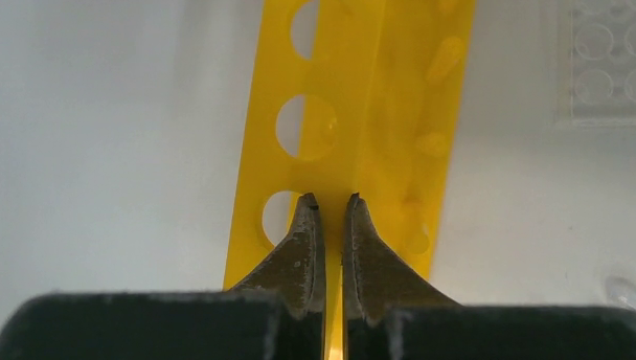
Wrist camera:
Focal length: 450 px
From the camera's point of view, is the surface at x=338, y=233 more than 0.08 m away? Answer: yes
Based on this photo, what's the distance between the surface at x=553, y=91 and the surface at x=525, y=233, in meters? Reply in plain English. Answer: Best guess: 0.072 m.
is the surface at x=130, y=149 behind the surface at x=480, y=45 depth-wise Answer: yes
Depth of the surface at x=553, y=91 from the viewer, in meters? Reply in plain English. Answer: 0.211 m, roughly.
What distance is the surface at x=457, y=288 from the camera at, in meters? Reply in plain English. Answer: The surface at x=457, y=288 sits about 0.235 m away.
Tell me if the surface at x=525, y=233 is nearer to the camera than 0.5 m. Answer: yes
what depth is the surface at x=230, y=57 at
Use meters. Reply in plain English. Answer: Roughly 0.256 m from the viewpoint.
